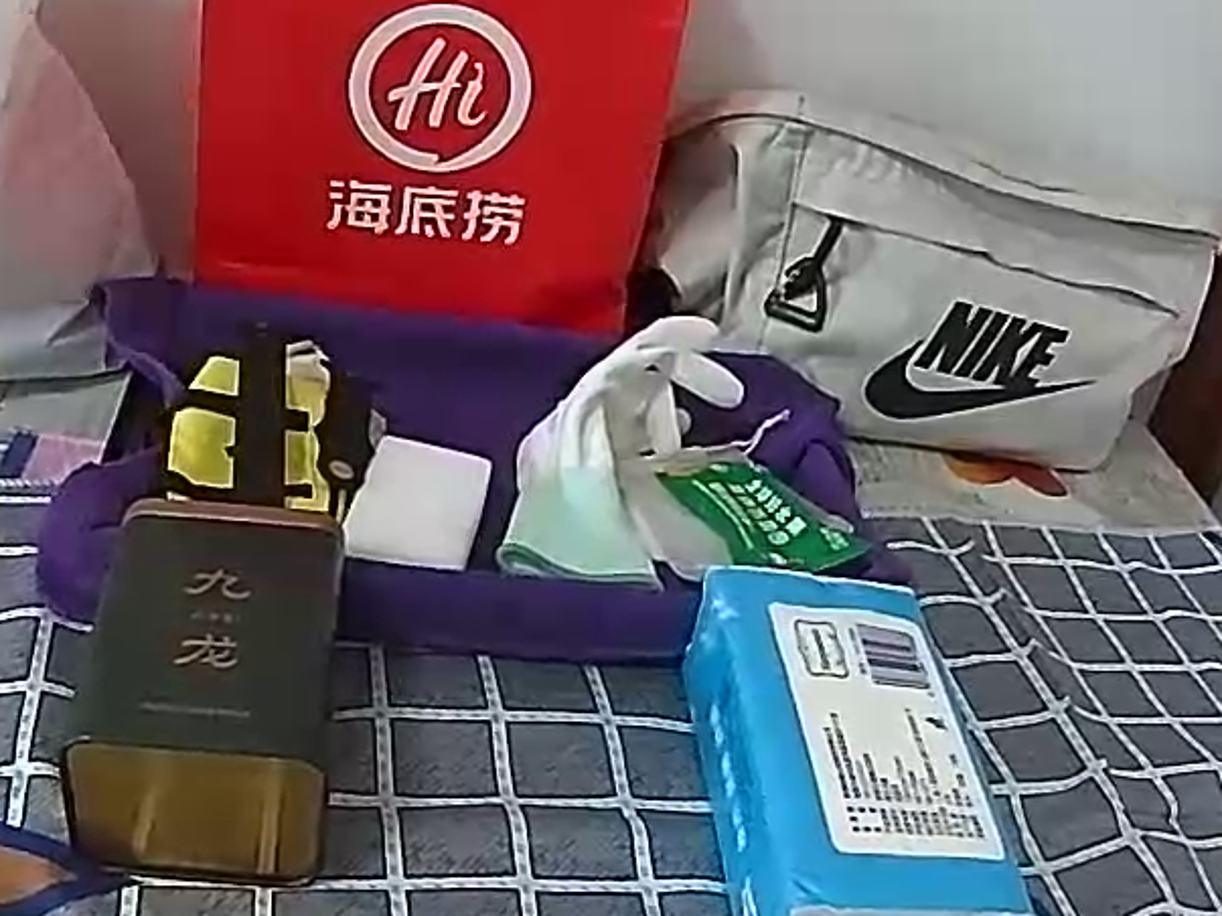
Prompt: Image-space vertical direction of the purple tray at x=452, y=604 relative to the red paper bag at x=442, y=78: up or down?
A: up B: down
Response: B

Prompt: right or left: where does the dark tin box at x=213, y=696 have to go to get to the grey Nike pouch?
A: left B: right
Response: B

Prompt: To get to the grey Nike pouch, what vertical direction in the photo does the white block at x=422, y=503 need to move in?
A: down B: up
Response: B

